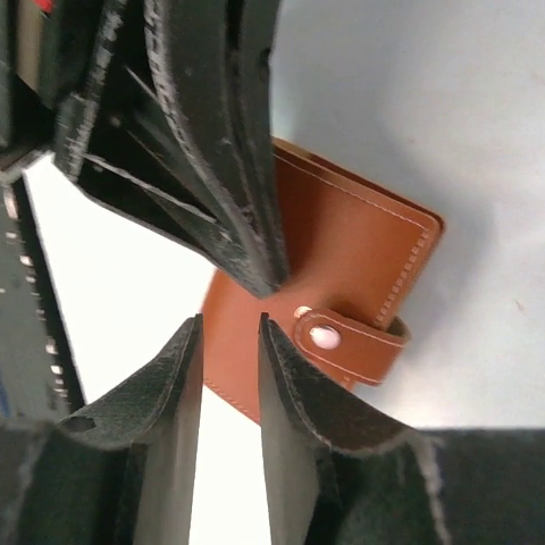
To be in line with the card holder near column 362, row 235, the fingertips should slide four centimetres right.
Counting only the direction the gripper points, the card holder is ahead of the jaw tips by three centimetres.
